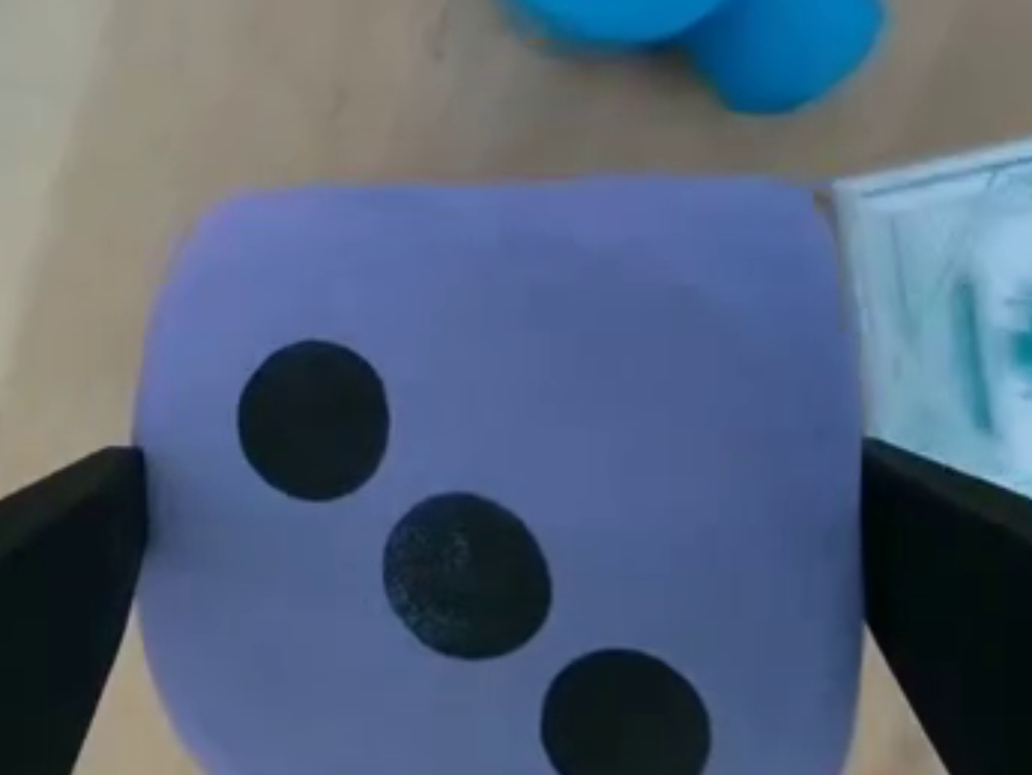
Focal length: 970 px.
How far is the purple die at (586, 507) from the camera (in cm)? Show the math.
True span ≈ 7.3 cm
Edges: (151, 507), (857, 507)
Span in the image = 857 − 151 = 706 px
Depth = focal length × true span / span in the image = 970 × 7.3 / 706 = 10.0 cm
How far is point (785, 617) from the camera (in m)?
0.096
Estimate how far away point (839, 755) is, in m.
0.097
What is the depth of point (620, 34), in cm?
14.0
